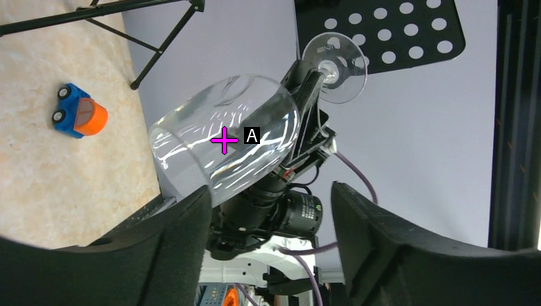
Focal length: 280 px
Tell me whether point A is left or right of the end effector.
Left

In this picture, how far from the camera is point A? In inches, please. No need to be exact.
Approx. 7 inches

